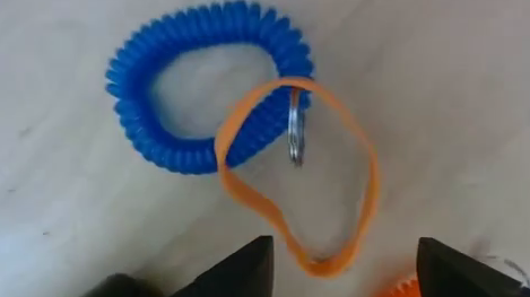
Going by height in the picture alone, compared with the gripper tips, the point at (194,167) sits higher.
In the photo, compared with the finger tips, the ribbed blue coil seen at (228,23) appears higher.
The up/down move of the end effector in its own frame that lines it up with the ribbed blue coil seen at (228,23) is 6.4 centimeters up.
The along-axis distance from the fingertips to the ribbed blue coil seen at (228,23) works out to 1.7 centimeters.
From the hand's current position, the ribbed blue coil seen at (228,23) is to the left.
